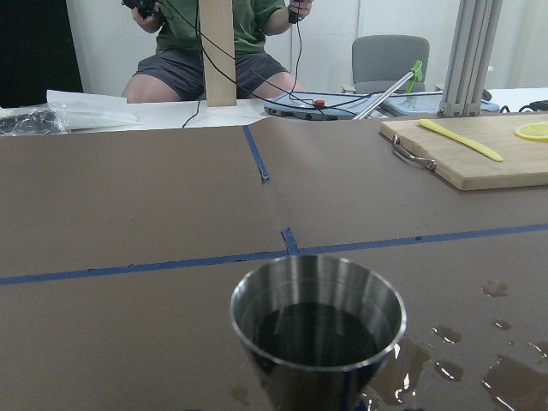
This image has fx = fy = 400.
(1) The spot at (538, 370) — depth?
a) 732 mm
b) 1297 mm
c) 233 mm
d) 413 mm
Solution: c
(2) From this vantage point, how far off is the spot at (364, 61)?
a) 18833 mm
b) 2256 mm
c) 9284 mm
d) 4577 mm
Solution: b
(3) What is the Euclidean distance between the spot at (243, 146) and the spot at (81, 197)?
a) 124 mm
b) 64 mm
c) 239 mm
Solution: c
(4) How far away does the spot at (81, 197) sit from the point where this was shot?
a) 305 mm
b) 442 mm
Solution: b
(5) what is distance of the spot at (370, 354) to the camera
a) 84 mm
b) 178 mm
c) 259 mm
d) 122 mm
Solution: d
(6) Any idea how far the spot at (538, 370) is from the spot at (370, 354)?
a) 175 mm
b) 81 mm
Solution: a
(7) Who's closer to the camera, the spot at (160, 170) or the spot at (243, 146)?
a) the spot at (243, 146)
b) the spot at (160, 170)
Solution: b
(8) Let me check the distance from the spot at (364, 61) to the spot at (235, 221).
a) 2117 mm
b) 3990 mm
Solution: a
